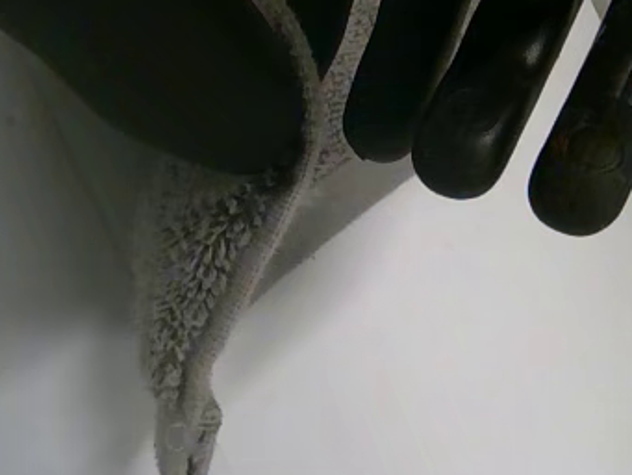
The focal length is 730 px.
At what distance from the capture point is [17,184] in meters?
0.156

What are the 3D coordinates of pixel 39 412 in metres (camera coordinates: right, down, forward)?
(-0.053, 0.034, 0.145)

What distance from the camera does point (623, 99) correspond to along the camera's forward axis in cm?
10.6

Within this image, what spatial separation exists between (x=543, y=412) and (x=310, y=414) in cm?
14.0

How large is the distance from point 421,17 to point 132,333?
9.3 cm

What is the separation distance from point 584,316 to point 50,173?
0.929ft

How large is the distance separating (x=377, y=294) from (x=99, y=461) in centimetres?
11.2

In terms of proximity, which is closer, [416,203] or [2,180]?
[2,180]

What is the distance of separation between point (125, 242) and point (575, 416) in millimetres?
232

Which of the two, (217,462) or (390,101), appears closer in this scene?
(390,101)

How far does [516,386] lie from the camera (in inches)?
11.33

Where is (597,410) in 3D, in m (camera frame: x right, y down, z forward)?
(0.133, 0.082, 0.339)

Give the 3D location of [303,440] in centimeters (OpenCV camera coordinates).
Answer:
(-0.3, 5.3, 19.4)

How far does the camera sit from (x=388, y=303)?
0.241 m

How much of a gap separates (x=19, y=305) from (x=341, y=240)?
0.109 m

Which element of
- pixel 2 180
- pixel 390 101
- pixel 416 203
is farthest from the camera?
pixel 416 203

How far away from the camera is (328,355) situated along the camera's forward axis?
212 millimetres

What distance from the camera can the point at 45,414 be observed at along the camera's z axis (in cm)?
14.6

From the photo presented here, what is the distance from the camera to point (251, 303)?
196 mm

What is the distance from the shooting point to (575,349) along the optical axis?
1.123ft

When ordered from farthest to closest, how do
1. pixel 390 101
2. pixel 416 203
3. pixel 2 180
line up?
pixel 416 203 > pixel 2 180 > pixel 390 101

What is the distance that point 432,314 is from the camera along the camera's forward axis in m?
0.258
